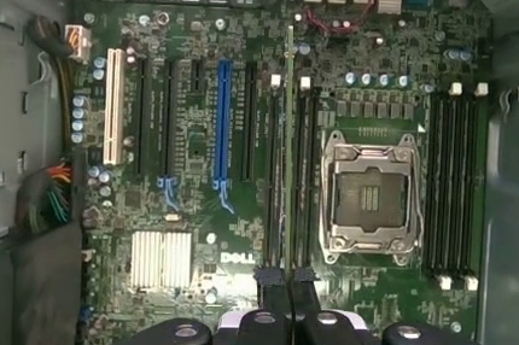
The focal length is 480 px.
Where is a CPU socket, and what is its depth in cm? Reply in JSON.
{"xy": [369, 188], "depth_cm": 36.7}
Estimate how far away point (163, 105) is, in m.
0.362
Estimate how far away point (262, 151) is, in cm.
36.8
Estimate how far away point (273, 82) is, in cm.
34.8
